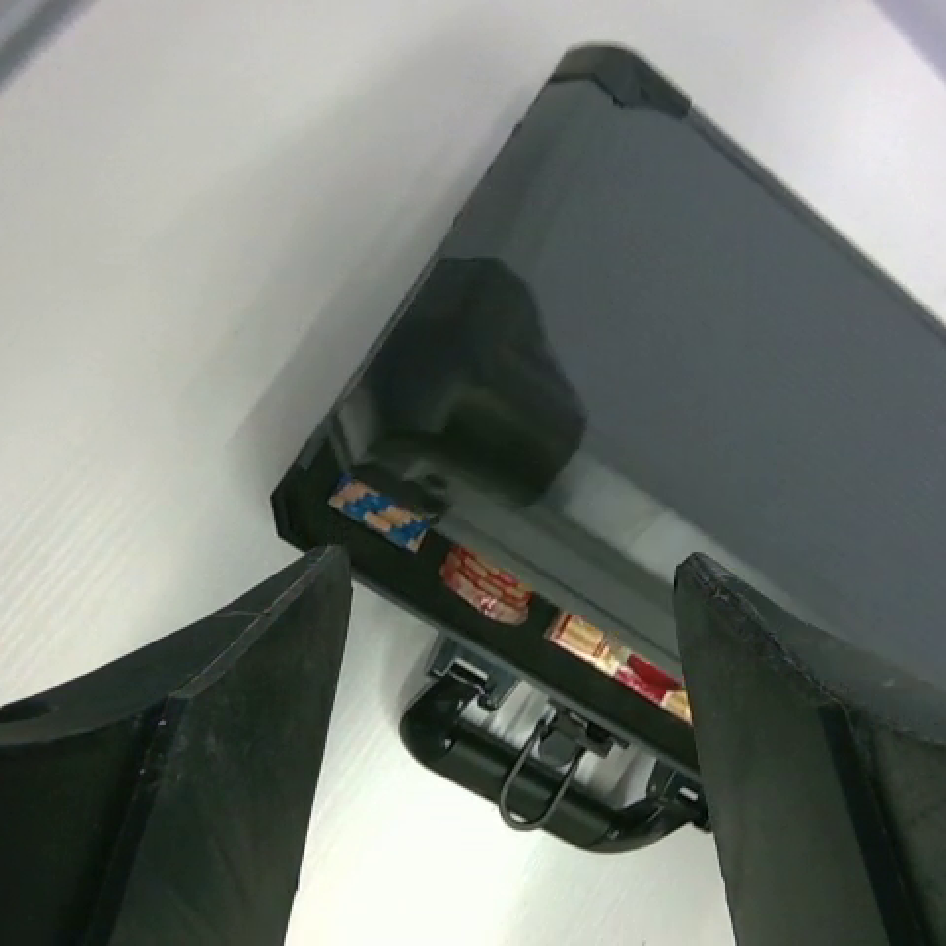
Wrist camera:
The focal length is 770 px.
> How far away does the handle sit from the point where this was shot in millimeters?
346 millimeters.
> How much do the fingers need to go left or right to get in line with the handle in millimeters?
Right 13 millimeters.
